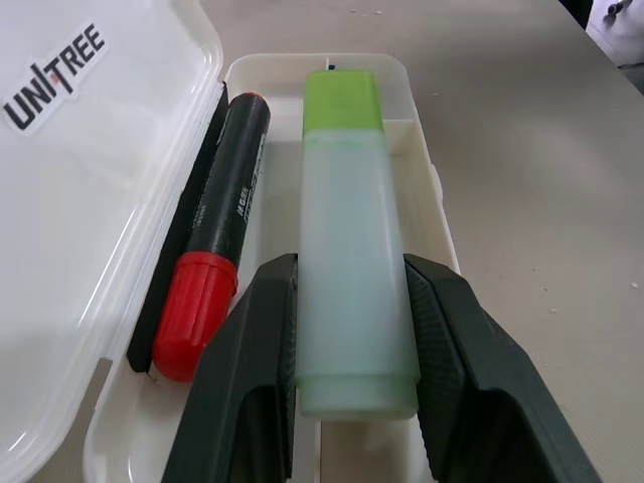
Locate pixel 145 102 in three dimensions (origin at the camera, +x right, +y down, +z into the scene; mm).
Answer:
(-60, -48, 133)

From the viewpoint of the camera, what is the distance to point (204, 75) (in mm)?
171

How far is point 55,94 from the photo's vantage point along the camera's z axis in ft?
0.330

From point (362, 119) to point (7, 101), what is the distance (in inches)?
3.41

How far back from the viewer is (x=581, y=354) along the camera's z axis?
4.38 inches

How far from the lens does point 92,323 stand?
0.324 feet

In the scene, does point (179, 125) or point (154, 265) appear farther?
point (179, 125)

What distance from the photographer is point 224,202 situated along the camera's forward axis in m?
0.130

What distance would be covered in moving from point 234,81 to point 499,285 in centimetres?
15.3

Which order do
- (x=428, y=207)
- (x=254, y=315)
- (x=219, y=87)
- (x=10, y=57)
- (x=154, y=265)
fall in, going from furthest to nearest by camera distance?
(x=219, y=87)
(x=428, y=207)
(x=154, y=265)
(x=10, y=57)
(x=254, y=315)

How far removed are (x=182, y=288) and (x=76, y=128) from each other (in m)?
0.051

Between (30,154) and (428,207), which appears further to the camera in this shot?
(428,207)

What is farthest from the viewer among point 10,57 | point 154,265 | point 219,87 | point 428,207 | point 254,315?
point 219,87

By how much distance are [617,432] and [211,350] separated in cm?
10.2

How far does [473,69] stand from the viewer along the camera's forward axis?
8.64 inches

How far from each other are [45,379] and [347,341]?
0.068 meters

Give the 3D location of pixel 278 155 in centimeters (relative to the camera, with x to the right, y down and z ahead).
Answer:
(-1.9, -3.8, 17.1)

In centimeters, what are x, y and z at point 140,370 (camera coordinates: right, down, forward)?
(-4.9, 3.4, 10.5)

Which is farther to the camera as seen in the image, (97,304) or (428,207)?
(428,207)

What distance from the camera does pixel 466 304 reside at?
70 mm

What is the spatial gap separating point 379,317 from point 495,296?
6.4 centimetres

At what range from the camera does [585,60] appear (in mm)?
227

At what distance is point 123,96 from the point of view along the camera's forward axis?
0.405 feet
